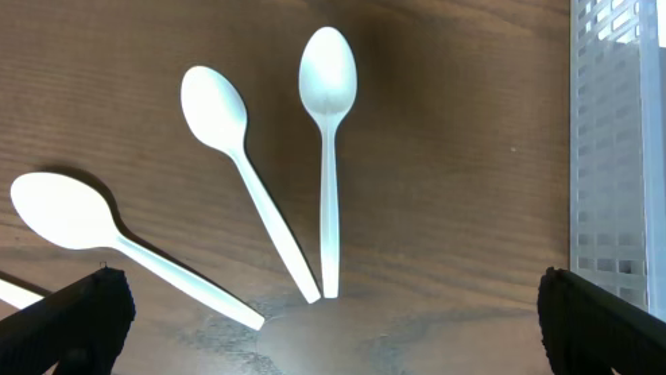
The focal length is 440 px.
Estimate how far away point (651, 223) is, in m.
0.193
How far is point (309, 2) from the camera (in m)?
0.305
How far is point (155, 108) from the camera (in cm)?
28.4
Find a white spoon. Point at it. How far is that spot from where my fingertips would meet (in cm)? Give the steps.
Where the fingertips would meet: at (325, 293), depth ≈ 9.5 cm
White spoon: at (328, 68), depth ≈ 28.4 cm
Forward = object depth - fingertip depth = 28.4 - 9.5 = 18.9 cm
Right of the fingertips ≈ 0.0 cm
Down from the fingertips ≈ -7.9 cm
Straight-line distance = √(forward² + right² + down²) = √(18.9² + 0.0² + (-7.9)²) = 20.5 cm
